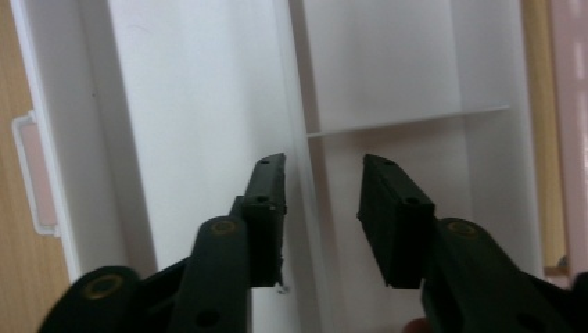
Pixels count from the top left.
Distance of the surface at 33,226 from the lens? 212 mm
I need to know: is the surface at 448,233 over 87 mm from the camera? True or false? False
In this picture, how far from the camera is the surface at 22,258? 213 mm
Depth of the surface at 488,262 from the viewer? 57 mm
